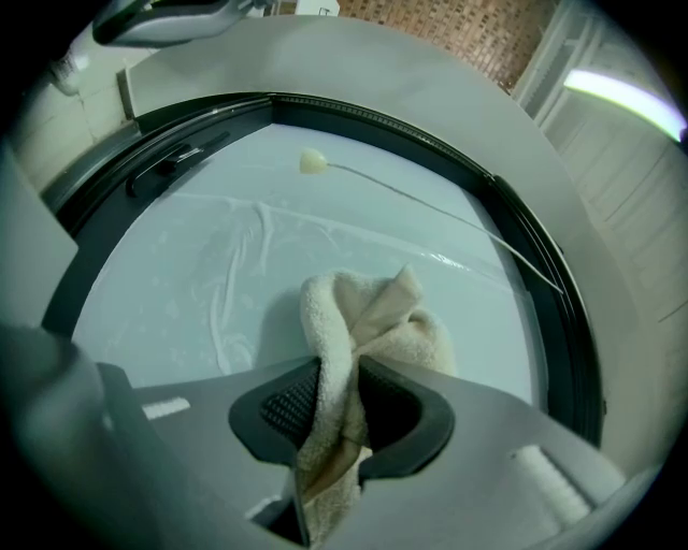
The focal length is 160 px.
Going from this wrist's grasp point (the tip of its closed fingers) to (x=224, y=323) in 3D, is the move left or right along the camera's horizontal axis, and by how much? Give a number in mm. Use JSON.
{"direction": "left", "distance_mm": 90}

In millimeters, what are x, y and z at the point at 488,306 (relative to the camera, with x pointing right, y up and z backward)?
(218, -50, -199)

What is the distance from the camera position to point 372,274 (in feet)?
0.557

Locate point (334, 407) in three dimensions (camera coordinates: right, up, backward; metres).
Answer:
(-0.007, -0.084, -0.085)

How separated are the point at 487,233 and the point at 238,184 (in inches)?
21.16

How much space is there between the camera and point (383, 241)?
201mm

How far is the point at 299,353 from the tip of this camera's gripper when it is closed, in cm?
3.1

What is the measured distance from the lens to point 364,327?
117 millimetres

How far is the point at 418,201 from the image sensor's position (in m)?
0.291

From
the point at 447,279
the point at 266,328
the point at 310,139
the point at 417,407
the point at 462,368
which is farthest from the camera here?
the point at 310,139

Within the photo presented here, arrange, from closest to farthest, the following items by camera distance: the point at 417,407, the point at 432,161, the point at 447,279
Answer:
the point at 417,407, the point at 447,279, the point at 432,161

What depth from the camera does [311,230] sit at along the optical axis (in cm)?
17.9

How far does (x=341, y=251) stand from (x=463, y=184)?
57.6 cm

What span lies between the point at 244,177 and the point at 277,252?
16.1 cm

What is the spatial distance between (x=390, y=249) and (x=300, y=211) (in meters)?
0.123

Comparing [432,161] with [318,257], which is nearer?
[318,257]

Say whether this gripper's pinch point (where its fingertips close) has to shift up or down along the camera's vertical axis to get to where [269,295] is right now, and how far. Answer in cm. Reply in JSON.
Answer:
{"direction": "up", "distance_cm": 3.4}

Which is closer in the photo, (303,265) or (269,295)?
(269,295)

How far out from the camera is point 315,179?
0.777 feet

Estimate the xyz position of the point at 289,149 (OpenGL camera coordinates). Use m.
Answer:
(-0.118, 0.261, -0.282)

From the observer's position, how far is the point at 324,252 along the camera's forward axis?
0.168 m

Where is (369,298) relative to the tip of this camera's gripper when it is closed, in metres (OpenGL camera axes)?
(0.024, 0.035, -0.014)

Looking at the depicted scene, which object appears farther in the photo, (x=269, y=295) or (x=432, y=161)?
(x=432, y=161)

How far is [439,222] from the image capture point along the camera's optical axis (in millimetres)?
272

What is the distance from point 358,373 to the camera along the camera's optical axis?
0.100m

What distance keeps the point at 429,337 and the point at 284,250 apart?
150 mm

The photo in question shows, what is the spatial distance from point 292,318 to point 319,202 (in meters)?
0.158
